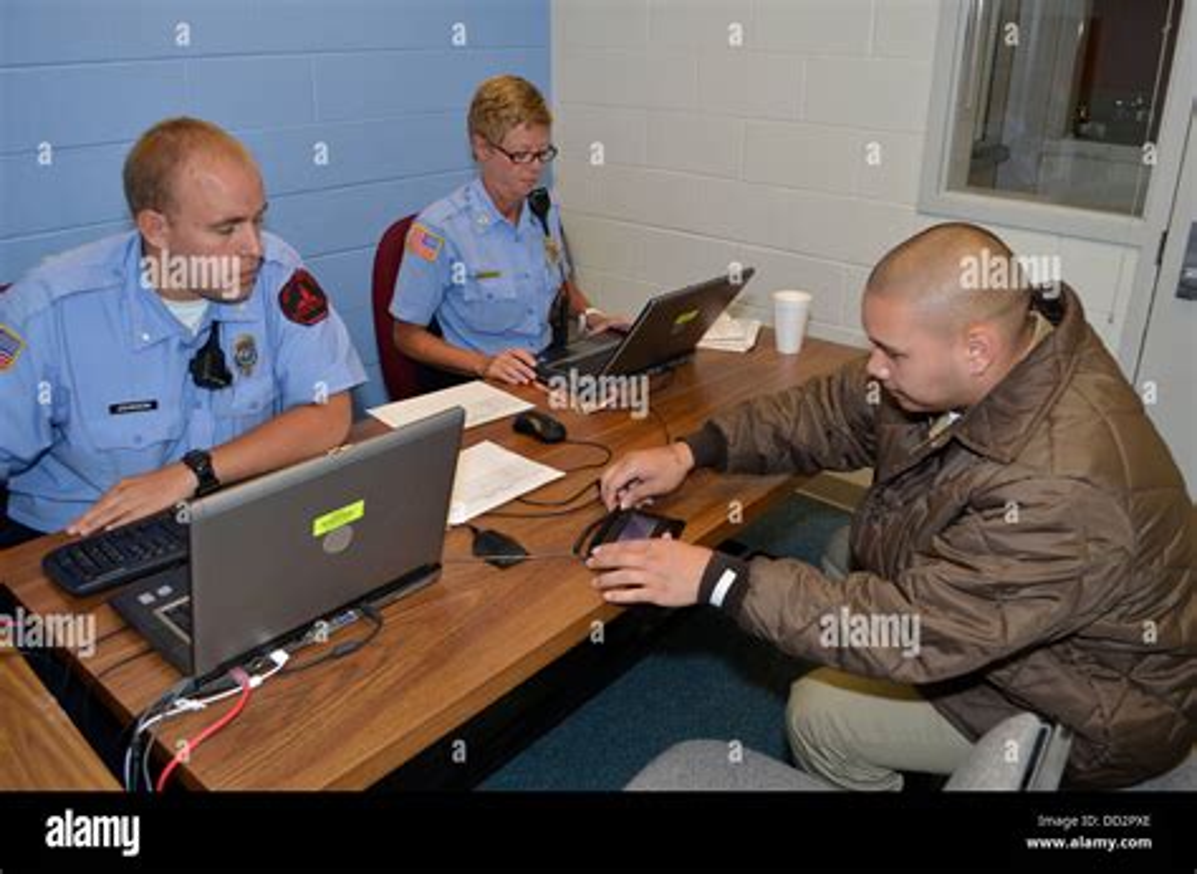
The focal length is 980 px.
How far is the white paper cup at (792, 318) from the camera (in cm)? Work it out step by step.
Edges: (791, 289), (793, 355)
Actual span ≈ 16.5 cm
Span in the image = √((793 − 791)² + (355 − 289)²) = 66 px
Distance = focal length × actual span ÷ span in the image = 980 × 16.5 ÷ 66 = 245.0 cm
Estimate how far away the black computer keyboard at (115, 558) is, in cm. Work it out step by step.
Edges: (47, 578), (188, 531)
Actual span ≈ 22.2 cm
Span in the image = √((188 − 47)² + (578 − 531)²) = 149 px
Distance = focal length × actual span ÷ span in the image = 980 × 22.2 ÷ 149 = 146.0 cm
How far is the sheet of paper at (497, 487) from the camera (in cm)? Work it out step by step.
Edges: (448, 524), (562, 471)
Actual span ≈ 23.1 cm
Span in the image = √((562 − 448)² + (524 − 471)²) = 126 px
Distance = focal length × actual span ÷ span in the image = 980 × 23.1 ÷ 126 = 179.7 cm
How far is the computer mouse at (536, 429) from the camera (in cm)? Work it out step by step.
Edges: (513, 417), (566, 438)
Actual span ≈ 11.5 cm
Span in the image = √((566 − 513)² + (438 − 417)²) = 57 px
Distance = focal length × actual span ÷ span in the image = 980 × 11.5 ÷ 57 = 197.7 cm
